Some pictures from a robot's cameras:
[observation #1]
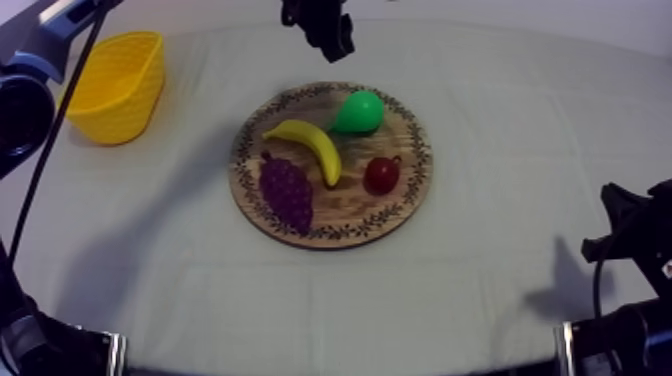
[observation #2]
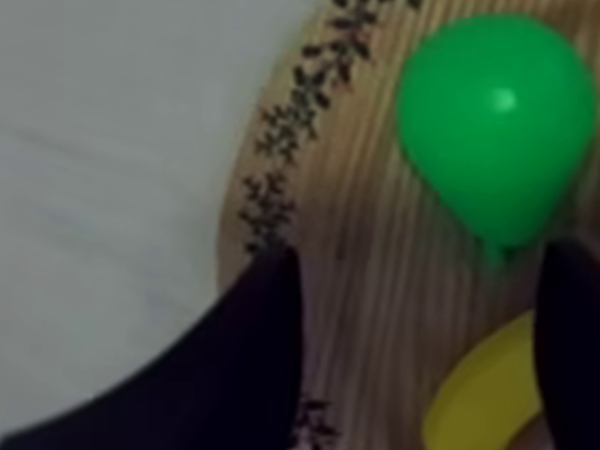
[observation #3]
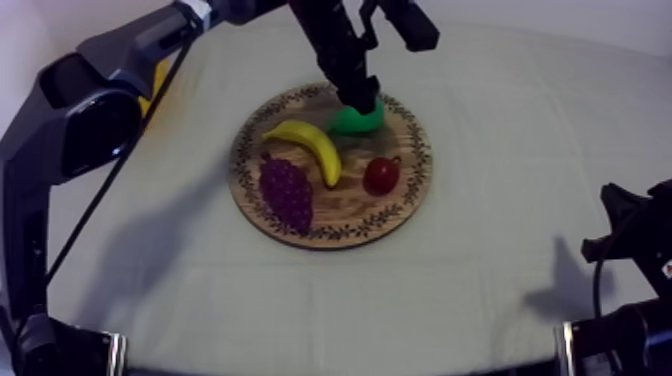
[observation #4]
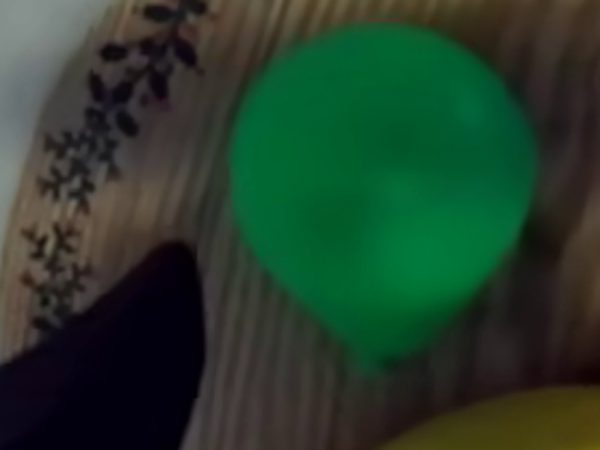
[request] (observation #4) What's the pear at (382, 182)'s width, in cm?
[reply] 6.9 cm
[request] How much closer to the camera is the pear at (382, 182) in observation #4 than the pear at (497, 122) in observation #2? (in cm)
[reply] 10.2 cm
